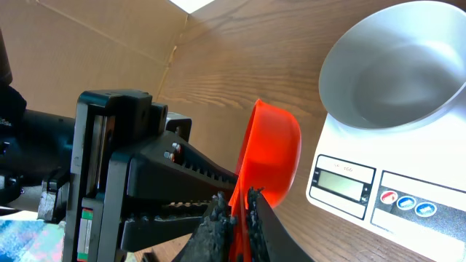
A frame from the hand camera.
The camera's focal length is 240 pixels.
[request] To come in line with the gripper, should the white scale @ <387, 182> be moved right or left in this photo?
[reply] left
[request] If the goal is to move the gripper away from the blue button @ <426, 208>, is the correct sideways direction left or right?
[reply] left
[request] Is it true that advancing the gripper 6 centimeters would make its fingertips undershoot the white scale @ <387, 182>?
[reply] yes
